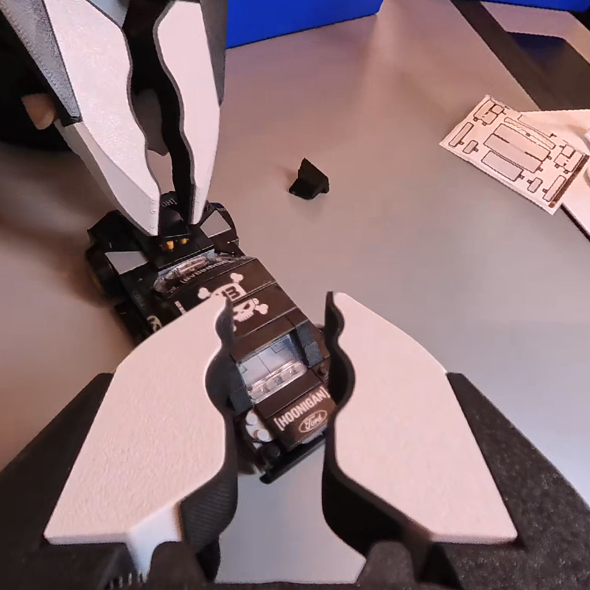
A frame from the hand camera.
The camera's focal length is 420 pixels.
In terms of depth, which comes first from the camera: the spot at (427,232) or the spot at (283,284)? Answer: The spot at (283,284).
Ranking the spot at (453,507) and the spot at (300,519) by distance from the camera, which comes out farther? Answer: The spot at (300,519).
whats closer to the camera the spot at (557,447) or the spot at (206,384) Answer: The spot at (206,384).
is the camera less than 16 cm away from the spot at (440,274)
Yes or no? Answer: No.
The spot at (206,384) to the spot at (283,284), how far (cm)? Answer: ~16.3 cm.
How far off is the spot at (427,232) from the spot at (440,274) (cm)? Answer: ~3.7 cm.
